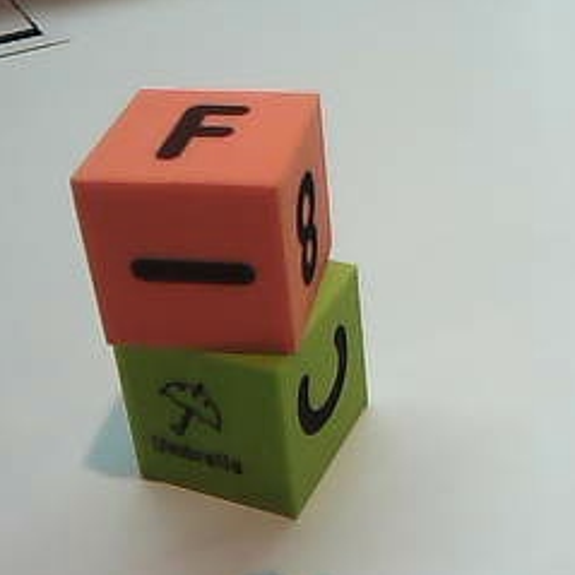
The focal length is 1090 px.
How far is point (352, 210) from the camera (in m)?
0.44
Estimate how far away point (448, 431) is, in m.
0.33
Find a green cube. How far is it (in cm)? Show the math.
Location: (246, 427)
Edge pixels: (130, 428), (365, 378)
Size in the image = sqrt((365 - 130)^2 + (428 - 378)^2) = 240 px
True size: about 6.9 cm
Distance = focal length * true size / size in the image = 1090 * 6.9 / 240 = 31.3 cm
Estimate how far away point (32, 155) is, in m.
0.49
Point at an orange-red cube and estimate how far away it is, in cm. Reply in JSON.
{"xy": [203, 198], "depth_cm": 25.9}
